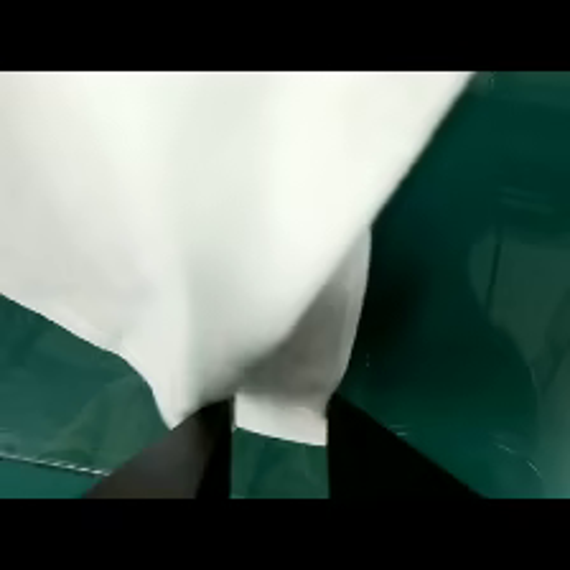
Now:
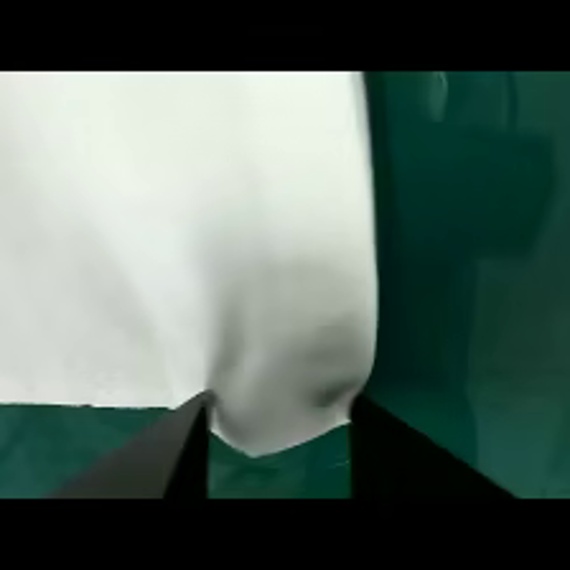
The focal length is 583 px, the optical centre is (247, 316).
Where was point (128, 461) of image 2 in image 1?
on the gripper
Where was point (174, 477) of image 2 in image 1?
on the gripper
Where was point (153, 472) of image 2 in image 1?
on the gripper
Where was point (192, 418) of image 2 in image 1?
on the gripper
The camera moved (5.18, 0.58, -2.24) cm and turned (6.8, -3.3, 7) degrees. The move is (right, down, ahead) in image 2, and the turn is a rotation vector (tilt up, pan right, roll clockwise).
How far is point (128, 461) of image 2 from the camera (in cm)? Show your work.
Match in image 1: it moves with the camera, so can't triangulate
Depth by eye: about 11.6 cm
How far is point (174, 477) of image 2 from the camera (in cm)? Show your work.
Match in image 1: it moves with the camera, so can't triangulate
Depth by eye: about 11.6 cm
